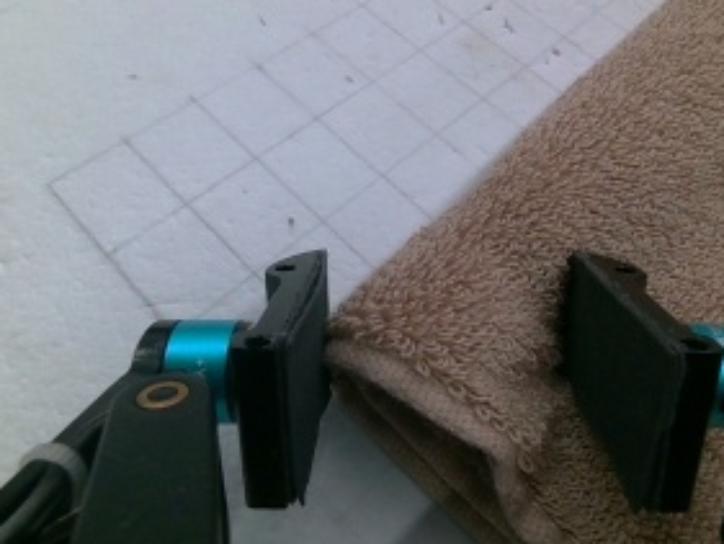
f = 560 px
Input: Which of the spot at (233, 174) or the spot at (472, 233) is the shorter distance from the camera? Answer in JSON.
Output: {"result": "spot at (472, 233)"}
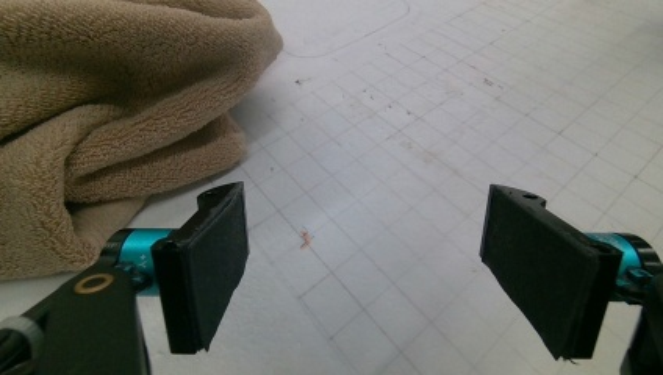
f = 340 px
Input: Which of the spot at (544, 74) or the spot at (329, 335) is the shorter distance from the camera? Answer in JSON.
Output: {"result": "spot at (329, 335)"}
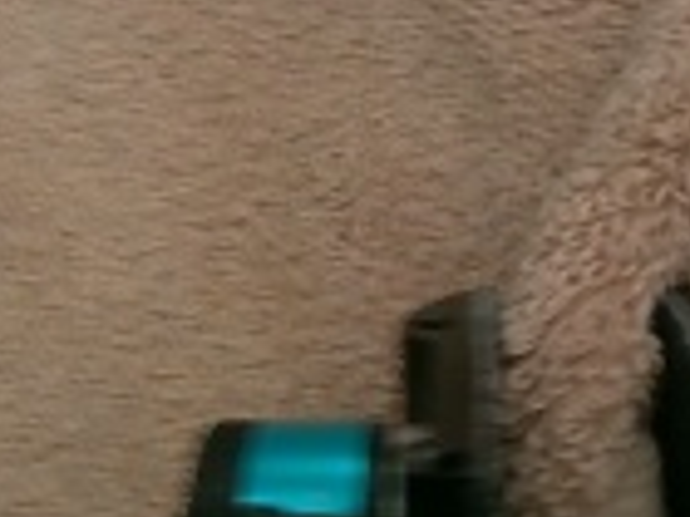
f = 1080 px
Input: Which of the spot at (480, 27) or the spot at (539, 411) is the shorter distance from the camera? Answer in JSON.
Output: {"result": "spot at (539, 411)"}
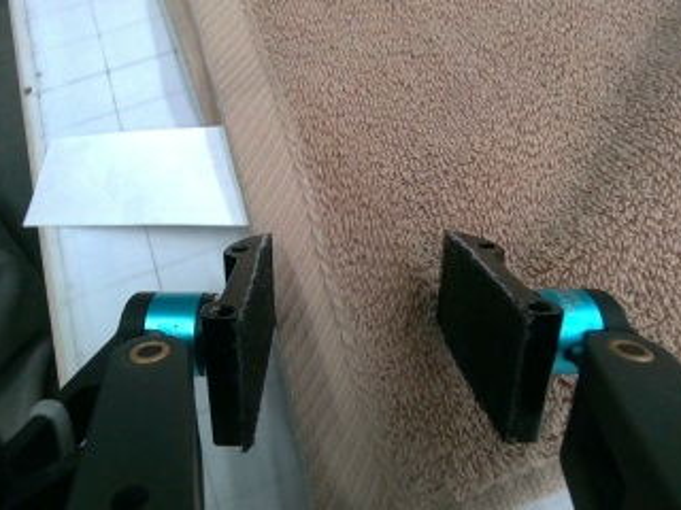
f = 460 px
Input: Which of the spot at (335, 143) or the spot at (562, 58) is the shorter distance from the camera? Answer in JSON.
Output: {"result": "spot at (335, 143)"}
